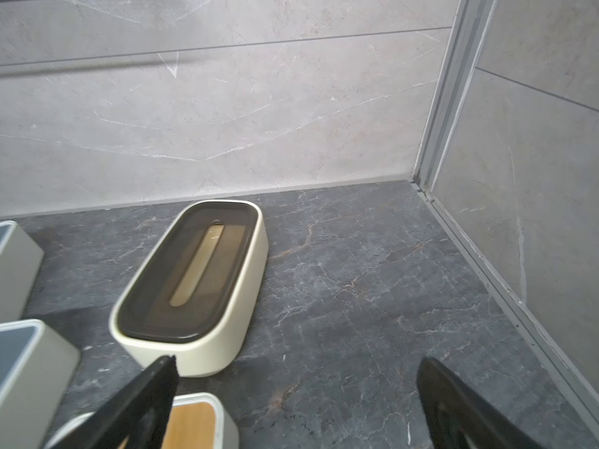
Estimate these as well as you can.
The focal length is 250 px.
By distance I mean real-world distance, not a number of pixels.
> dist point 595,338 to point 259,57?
Close to 525mm.
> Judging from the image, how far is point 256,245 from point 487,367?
267mm or so.
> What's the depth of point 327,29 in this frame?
Looks like 362mm.
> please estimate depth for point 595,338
Maybe 267mm.
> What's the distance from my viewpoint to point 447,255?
350mm, roughly.
